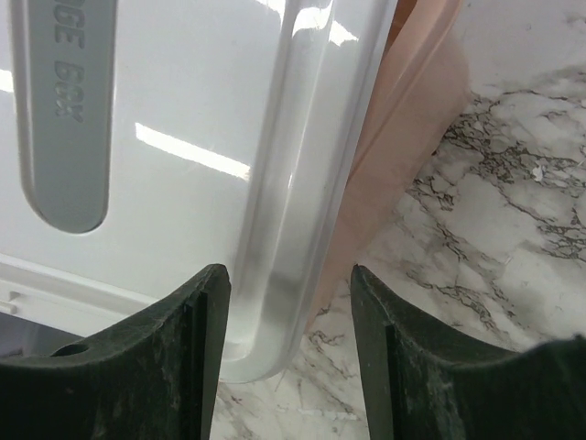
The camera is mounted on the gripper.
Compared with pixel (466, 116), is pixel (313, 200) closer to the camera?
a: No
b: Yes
b
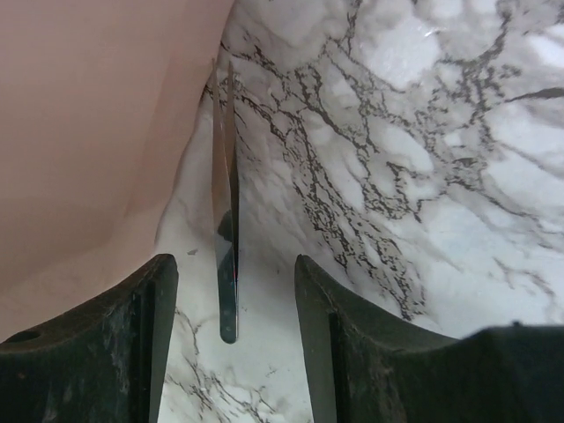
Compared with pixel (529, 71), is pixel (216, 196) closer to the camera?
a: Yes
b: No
b
